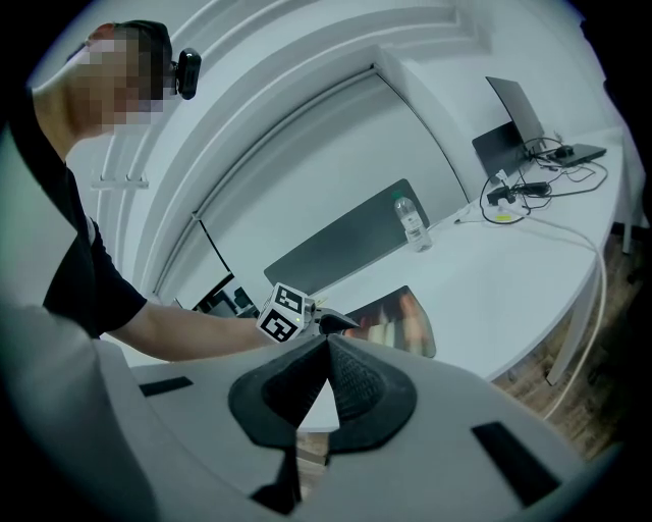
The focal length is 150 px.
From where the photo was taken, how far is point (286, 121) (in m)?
0.785

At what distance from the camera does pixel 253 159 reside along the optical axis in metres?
0.904

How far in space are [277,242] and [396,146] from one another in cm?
97.2

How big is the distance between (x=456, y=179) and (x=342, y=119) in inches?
31.44

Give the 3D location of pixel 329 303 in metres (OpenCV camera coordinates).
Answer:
(0.007, 0.174, 0.587)

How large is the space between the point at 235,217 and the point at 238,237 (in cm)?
14.7

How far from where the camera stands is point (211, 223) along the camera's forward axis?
1084mm

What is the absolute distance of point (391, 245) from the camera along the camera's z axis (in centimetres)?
64.8

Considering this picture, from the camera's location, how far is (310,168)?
86.7cm

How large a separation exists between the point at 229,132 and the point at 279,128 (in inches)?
12.53

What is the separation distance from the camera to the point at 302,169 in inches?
34.51

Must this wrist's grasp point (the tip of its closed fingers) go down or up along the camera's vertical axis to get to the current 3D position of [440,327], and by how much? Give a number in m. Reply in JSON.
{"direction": "down", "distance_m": 0.064}

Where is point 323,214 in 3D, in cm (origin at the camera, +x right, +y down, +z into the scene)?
(-2.7, -27.1, 92.5)

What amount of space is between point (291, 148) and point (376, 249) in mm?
822

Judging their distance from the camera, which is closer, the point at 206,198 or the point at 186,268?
the point at 206,198

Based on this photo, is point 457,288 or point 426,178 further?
point 426,178

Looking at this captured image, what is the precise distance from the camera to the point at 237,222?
1.038 m

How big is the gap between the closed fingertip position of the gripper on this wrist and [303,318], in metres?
0.152

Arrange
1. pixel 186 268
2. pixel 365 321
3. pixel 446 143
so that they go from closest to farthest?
pixel 365 321, pixel 446 143, pixel 186 268

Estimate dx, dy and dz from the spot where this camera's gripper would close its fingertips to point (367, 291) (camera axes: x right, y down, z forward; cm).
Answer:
(13.7, 5.4, 38.5)

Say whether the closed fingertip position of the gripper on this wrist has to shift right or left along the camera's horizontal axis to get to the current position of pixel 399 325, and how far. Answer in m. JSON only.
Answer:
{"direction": "right", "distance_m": 0.152}

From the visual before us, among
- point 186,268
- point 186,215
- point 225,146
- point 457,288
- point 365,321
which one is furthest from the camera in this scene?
point 186,268

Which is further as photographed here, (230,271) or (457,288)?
(230,271)

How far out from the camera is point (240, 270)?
1.134 m

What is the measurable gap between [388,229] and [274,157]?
857 mm

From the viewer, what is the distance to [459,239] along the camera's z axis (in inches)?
15.54

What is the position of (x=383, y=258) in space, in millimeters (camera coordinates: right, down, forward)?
(248, -1, 661)
